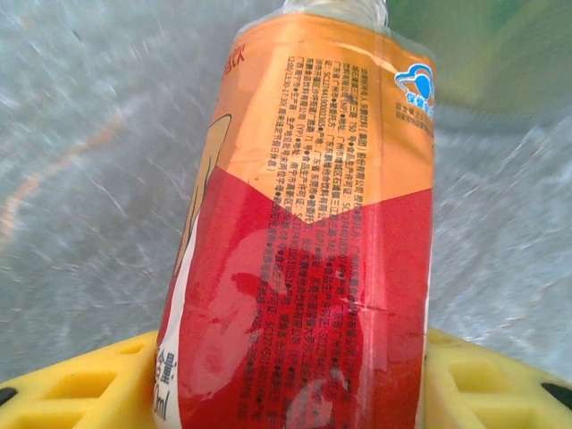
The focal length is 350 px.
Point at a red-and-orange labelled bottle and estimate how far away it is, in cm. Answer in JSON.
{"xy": [313, 232], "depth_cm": 6.8}
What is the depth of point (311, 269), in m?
0.066
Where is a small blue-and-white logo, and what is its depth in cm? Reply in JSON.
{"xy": [413, 85], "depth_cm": 8.1}
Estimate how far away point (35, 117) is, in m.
0.189
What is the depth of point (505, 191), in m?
0.198
